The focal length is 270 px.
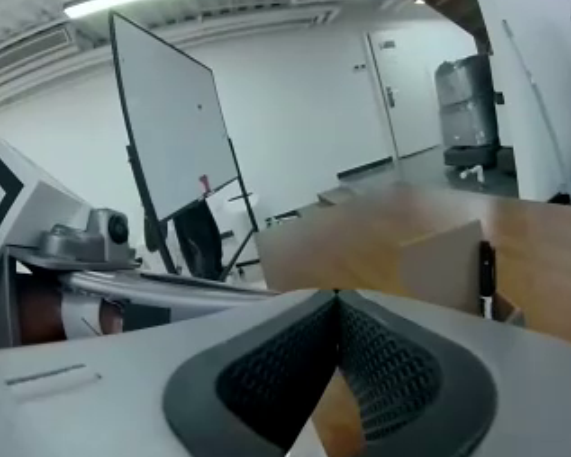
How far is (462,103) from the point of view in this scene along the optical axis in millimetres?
1952

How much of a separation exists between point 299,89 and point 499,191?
2.71 meters

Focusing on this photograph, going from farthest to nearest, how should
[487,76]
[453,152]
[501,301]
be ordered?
[453,152] > [487,76] > [501,301]

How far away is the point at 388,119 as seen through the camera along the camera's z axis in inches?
135.99

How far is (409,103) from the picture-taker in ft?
11.30

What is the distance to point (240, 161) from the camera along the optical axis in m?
3.40

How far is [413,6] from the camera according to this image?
299.1 centimetres

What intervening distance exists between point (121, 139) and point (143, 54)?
2.49 metres

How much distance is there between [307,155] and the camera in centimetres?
348.6

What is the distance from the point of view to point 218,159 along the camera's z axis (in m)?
1.79

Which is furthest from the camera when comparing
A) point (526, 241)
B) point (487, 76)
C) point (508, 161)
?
point (487, 76)

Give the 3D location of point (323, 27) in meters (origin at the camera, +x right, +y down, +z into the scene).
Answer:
(0.430, -2.691, 3.000)

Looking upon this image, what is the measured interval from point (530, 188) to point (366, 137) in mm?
2815

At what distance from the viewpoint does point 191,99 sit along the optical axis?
58.99 inches

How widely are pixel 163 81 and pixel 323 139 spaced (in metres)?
2.57

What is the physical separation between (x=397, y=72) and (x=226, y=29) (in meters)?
2.49

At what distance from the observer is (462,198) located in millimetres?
636

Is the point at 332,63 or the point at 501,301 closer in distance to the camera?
the point at 501,301

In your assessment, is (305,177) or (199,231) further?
(305,177)

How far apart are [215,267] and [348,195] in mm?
1675

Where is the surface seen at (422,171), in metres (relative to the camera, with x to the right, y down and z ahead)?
(1.507, -0.577, 2.722)

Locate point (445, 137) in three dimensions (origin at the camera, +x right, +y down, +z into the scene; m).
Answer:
(1.603, -0.853, 2.313)

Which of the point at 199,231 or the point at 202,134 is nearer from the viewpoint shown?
the point at 202,134
